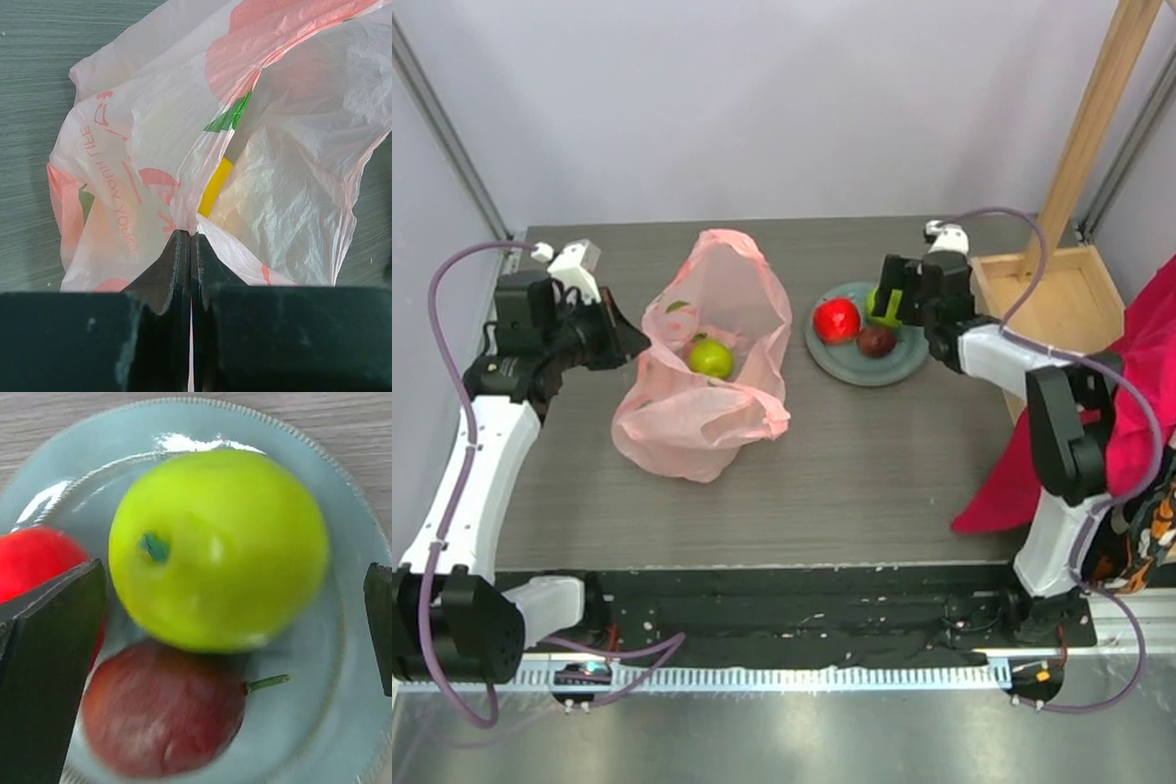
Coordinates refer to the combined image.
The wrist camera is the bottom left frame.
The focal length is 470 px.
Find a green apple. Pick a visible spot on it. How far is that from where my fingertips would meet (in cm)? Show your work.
Where the fingertips would meet: at (235, 579), depth ~ 14.9 cm
Green apple: at (219, 547), depth ~ 14.8 cm
Ahead = object depth - fingertip depth = 14.8 - 14.9 = -0.1 cm
Right of the fingertips ~ -0.5 cm
Down from the fingertips ~ -1.0 cm
Straight-line distance = sqrt(ahead**2 + right**2 + down**2) = sqrt((-0.1)**2 + (-0.5)**2 + (-1.0)**2) = 1.1 cm
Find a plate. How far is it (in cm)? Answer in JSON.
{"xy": [362, 535], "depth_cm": 20.0}
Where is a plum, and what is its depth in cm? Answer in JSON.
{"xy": [165, 709], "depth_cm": 16.4}
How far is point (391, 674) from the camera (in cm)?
13.4
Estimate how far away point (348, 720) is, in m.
0.193
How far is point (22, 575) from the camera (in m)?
0.168
